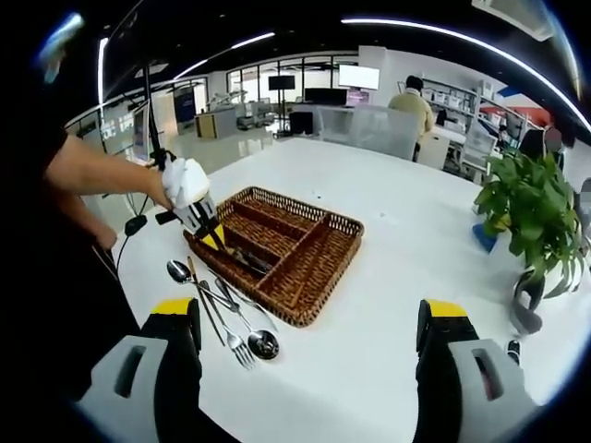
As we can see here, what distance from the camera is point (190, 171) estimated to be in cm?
26.2

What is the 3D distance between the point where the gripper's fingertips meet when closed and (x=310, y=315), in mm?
175

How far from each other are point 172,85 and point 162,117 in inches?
46.87

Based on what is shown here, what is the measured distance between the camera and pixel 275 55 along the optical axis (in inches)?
177.41

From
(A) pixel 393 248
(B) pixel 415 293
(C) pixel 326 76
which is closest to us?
(B) pixel 415 293

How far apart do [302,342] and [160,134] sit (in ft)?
23.424

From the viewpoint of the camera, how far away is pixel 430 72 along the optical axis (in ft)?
9.549

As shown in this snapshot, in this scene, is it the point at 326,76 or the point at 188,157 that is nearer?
the point at 188,157

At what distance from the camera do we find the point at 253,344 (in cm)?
24.2

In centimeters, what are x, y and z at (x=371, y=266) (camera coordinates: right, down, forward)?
(14.3, 11.3, 40.0)

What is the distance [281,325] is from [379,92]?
5.118 meters

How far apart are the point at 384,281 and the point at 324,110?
6.279 ft

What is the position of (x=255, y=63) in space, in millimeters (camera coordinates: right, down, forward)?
(-1659, -4933, 4740)

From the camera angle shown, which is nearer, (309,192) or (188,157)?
(309,192)

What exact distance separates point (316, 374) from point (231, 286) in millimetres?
227

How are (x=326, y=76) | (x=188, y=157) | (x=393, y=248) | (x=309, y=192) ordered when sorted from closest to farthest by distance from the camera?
(x=393, y=248) < (x=309, y=192) < (x=188, y=157) < (x=326, y=76)

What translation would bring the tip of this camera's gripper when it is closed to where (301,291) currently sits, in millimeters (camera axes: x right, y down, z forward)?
(-20, 84, 208)

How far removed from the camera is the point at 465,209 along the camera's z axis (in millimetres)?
574

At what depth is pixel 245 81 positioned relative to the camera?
16.652 ft

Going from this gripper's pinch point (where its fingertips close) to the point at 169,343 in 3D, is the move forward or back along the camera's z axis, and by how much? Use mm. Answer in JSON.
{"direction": "back", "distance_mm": 75}

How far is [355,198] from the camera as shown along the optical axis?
1.977 ft

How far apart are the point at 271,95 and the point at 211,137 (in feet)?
7.403

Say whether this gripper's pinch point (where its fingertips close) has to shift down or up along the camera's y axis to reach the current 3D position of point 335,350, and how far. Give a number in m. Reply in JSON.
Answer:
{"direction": "down", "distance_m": 0.157}

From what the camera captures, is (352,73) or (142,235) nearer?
(142,235)

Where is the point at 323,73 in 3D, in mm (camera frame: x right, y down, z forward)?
(504, -4140, 4578)

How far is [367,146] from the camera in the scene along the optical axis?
3.827 feet

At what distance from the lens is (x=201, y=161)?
3.401 metres
